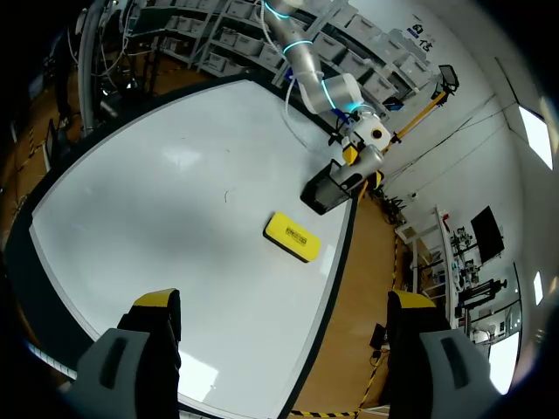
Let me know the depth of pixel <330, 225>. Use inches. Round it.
About 17 inches from the camera.
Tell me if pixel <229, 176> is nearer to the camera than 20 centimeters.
Nope
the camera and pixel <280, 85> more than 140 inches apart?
Nope
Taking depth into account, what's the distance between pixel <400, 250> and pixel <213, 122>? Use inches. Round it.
Somewhere around 104 inches.
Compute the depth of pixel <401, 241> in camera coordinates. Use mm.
The camera is 2294 millimeters from pixel <401, 241>.
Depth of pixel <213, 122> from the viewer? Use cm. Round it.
Roughly 40 centimeters.
